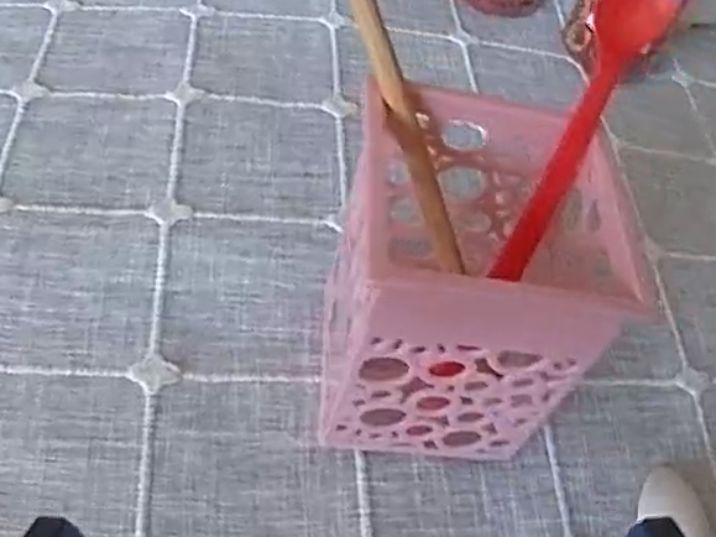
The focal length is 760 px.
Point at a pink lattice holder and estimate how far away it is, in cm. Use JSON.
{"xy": [449, 366], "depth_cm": 20.9}
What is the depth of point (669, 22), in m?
0.20
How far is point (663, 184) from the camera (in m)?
0.36
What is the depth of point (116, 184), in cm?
29.5
